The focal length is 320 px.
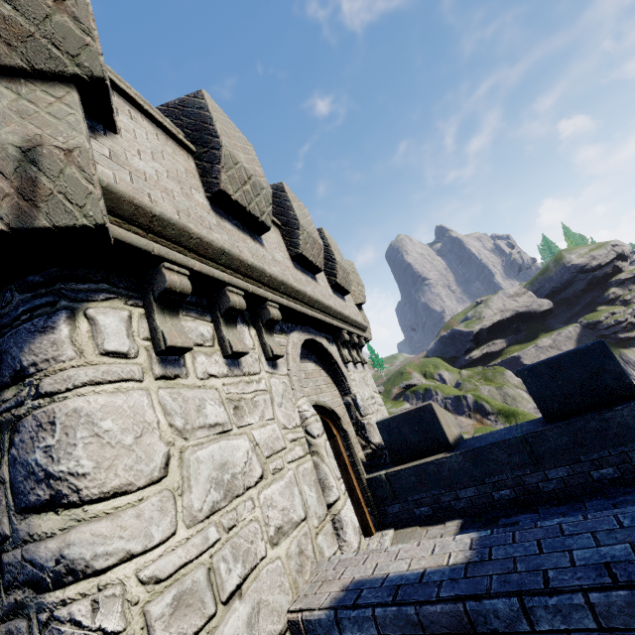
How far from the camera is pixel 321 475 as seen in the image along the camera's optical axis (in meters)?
4.61

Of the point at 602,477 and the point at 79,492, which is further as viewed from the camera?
the point at 602,477

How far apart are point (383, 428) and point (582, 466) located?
3.35 meters

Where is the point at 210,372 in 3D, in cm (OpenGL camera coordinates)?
(-120, -62, -357)

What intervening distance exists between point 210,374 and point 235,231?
225cm

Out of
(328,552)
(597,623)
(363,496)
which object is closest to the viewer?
(597,623)

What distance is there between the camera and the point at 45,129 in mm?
2375

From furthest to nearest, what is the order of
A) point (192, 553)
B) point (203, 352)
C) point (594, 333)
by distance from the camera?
point (594, 333)
point (203, 352)
point (192, 553)

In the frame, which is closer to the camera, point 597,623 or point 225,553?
point 597,623

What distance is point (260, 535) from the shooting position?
3.14 metres

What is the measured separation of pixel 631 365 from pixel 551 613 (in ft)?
273

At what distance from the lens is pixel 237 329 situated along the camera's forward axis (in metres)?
4.25

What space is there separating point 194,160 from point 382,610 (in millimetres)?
5497

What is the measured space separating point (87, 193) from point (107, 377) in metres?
1.41

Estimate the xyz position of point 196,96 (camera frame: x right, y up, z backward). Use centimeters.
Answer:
(-180, 329, -473)

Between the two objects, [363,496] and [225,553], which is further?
[363,496]

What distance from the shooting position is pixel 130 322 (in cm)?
290

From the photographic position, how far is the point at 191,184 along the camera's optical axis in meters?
4.16

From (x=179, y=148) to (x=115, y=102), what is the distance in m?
0.94

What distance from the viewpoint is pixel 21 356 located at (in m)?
2.44

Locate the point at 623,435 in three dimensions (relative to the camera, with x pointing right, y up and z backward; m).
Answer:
(4.60, -1.77, -4.77)

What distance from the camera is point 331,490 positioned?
14.9 ft

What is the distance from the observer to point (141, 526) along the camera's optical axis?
7.28 ft
